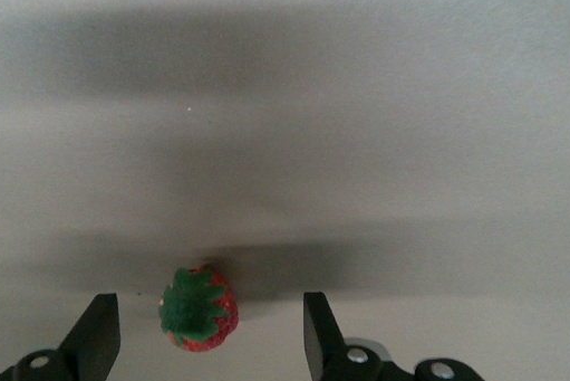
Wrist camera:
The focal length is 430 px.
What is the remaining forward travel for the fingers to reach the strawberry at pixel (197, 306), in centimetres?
0.6cm.
